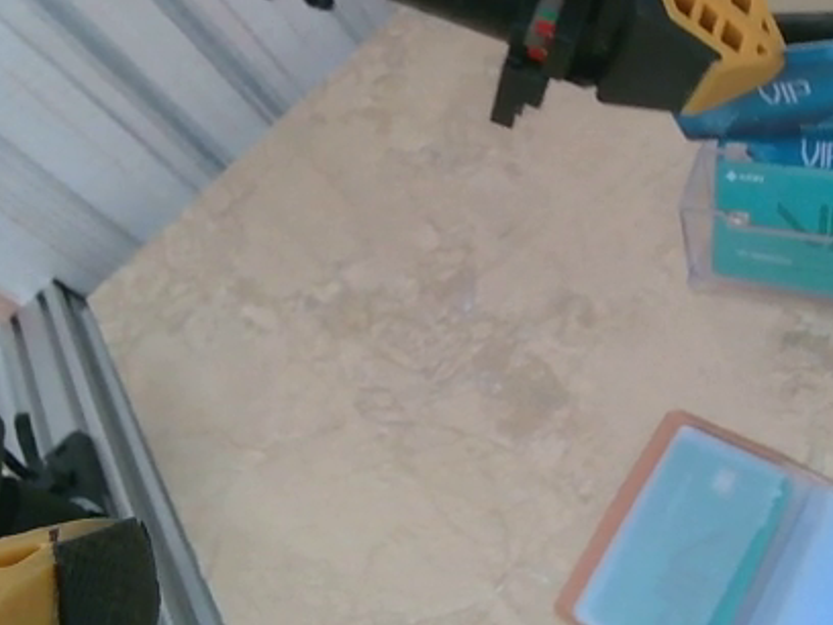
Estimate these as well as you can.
The teal card at pixel (x=703, y=560) sits toward which compass direction, east or west, if this photo was taken with the camera level and looking south? Answer: west
Bucketing x into two bins where bin 0 is the right half, which does the teal card at pixel (x=703, y=560) fall in, column 0 or column 1? Answer: column 0
